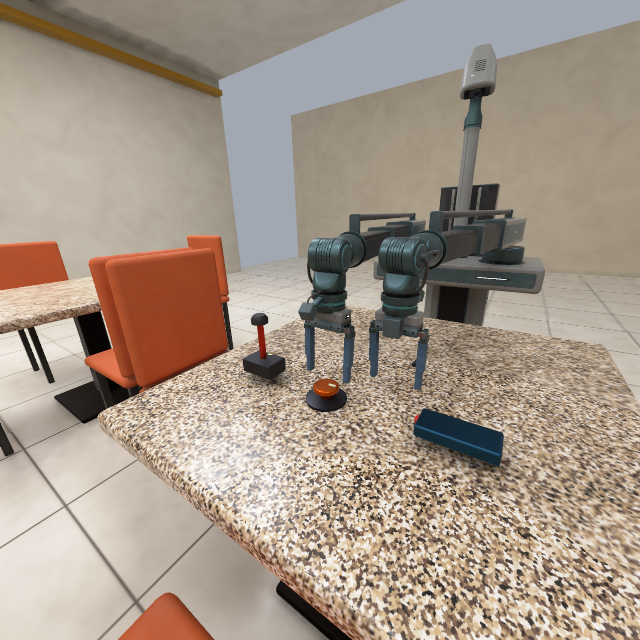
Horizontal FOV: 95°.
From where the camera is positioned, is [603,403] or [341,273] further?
[603,403]

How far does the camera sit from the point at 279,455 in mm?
485

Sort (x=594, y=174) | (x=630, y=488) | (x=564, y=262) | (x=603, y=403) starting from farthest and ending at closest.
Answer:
(x=564, y=262)
(x=594, y=174)
(x=603, y=403)
(x=630, y=488)

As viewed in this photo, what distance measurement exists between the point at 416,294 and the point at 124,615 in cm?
125.9

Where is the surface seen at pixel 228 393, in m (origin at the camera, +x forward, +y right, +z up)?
(0.664, -0.209, -0.168)

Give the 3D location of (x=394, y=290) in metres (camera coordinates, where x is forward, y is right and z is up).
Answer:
(0.499, 0.128, 0.051)

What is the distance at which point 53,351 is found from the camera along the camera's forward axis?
2.731 meters

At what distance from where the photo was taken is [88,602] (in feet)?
2.979

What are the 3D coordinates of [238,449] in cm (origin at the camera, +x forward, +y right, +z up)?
(50.1, -14.1, -22.3)

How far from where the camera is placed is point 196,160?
5363mm

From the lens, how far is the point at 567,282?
468.8cm

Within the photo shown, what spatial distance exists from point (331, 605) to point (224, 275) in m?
2.358

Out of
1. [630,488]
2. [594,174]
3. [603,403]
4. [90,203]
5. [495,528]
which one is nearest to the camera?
[495,528]

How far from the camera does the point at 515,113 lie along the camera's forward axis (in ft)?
16.705

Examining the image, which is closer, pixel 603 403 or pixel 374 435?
pixel 374 435

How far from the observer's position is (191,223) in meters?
5.478

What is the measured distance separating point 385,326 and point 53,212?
202.80 inches

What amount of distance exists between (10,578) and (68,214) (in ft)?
14.746

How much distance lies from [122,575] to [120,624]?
0.146 metres

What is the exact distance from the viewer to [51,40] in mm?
3585

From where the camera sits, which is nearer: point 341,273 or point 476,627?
point 476,627

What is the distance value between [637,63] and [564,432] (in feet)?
22.378

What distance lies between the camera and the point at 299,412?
23.28 inches
